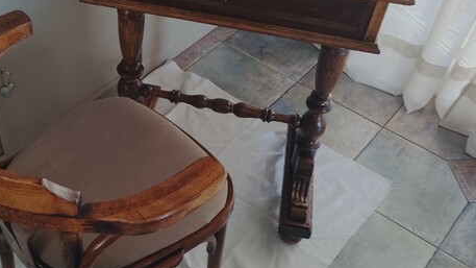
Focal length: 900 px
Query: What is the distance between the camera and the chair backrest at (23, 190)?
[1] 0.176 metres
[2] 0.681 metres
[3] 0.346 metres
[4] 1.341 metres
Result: 4
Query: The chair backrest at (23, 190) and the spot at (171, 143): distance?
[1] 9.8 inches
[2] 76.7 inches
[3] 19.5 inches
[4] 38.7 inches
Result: 3
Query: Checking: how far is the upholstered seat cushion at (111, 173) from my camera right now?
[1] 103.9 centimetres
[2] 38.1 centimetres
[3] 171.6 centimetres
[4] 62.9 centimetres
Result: 3
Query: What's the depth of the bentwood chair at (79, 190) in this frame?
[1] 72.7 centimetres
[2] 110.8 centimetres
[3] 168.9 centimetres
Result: 3
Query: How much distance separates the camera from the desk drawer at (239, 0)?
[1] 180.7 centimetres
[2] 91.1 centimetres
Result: 1
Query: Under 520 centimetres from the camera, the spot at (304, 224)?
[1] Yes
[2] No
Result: 1
